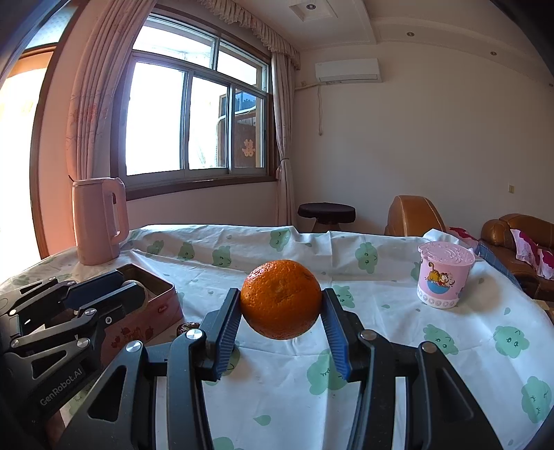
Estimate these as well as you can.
distance the stool seen at (327, 211) and the large orange seen at (280, 299)
Answer:
About 194.6 cm
For this image, determine the depth of the large orange seen at (280, 299).
Answer:
About 10.0 cm
Could you estimate how far the pink cartoon cup seen at (444, 277) is from the camera?
Answer:
About 23.6 cm
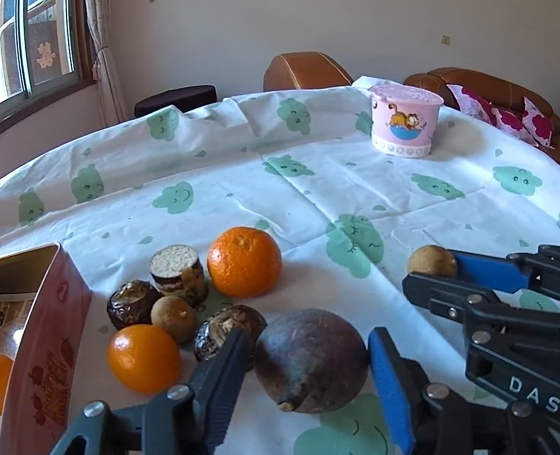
distance the large purplish-brown fruit seen at (310, 360) and the point at (342, 420)
Answer:
About 4.8 cm
For this image, determine the depth of the pink lidded tub seen at (405, 125).
Answer:
About 33.0 cm
Could you estimate how far the small brown round fruit seen at (173, 318) is from the camera?
Answer:
About 14.5 cm
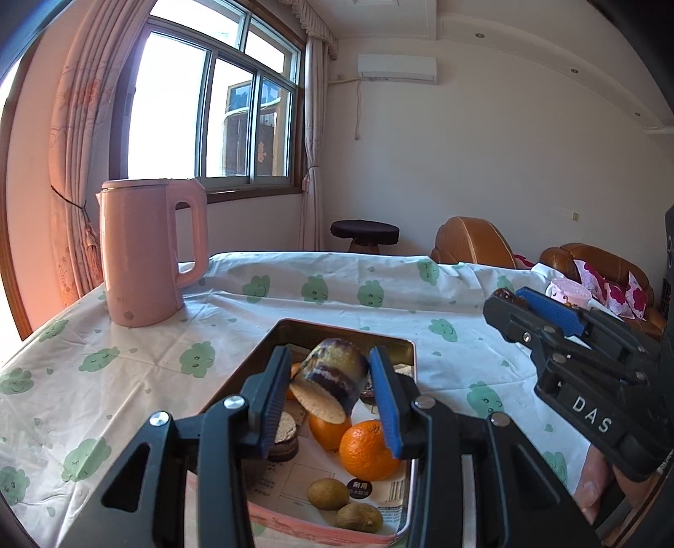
distance the sugarcane chunk seen at (333, 382) and the tin seen at (270, 337)
Answer:
About 16.3 cm
For this image, determine the depth of the tin seen at (270, 337).
Answer:
About 25.5 cm
Could you estimate how far the sugarcane chunk seen at (333, 382) is from the camera?
Answer:
About 10.5 cm
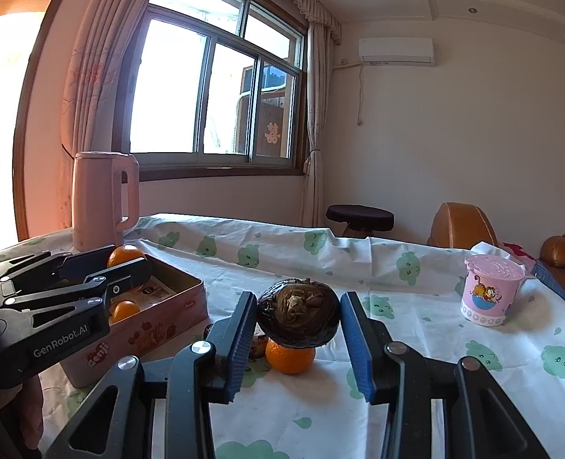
distance the point at (331, 125) and the point at (312, 178)
Answer:
About 66.9 cm
For this image, determine the depth of the point at (277, 397).
Answer:
About 18.5 cm
Could you estimate how far the box seen at (160, 320) is from the camera?
Answer:
About 23.4 cm
